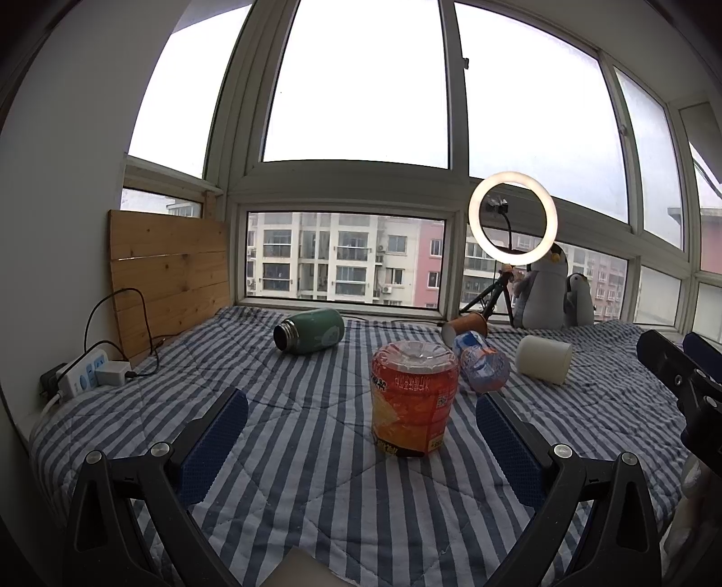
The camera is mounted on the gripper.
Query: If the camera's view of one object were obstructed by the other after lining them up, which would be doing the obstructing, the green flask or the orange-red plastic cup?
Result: the orange-red plastic cup
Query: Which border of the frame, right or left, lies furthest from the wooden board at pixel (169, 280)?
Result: right
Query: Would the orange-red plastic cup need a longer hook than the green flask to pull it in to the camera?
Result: no
